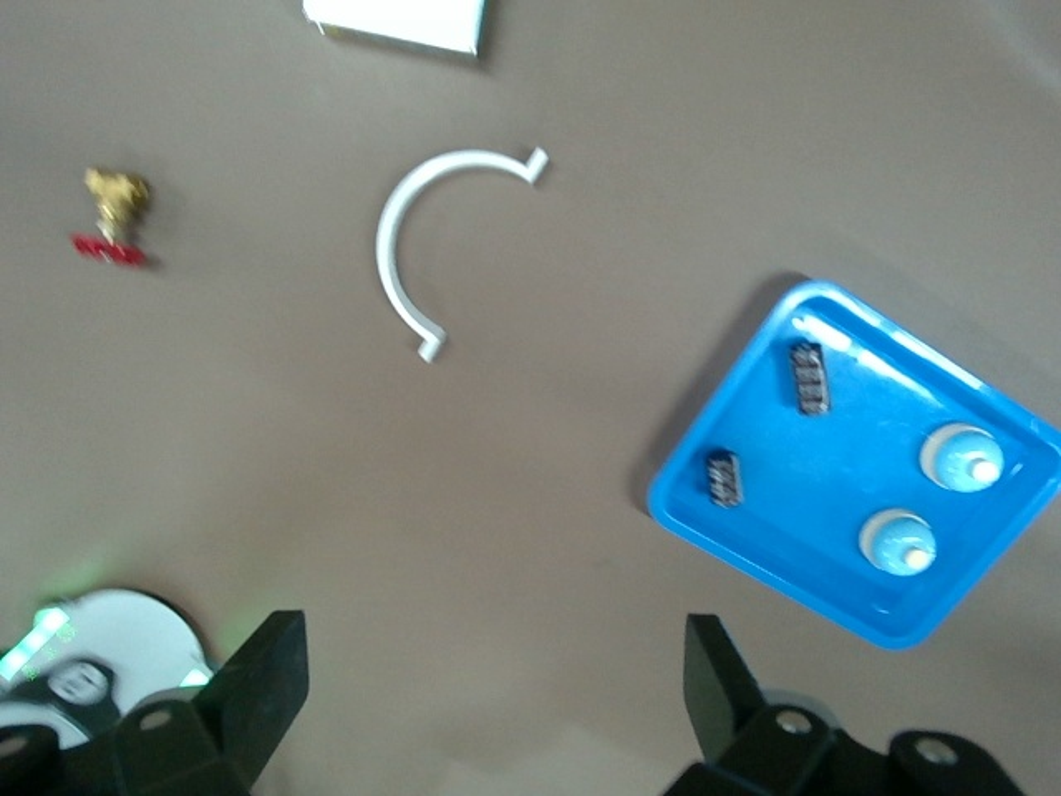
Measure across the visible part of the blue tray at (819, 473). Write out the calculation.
Physical size ≈ 25.9 cm
Edges: (785, 592), (941, 355)
Apparent size = √((941 − 785)² + (592 − 355)²) = 284 px
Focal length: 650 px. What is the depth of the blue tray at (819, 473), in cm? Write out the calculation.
Distance = focal length × physical size ÷ apparent size = 650 × 25.9 ÷ 284 = 59.3 cm
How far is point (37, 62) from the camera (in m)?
0.517
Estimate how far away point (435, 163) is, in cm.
52.1
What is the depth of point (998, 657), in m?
0.682
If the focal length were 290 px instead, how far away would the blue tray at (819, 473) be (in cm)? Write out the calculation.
Distance = focal length × physical size ÷ apparent size = 290 × 25.9 ÷ 284 = 26.4 cm
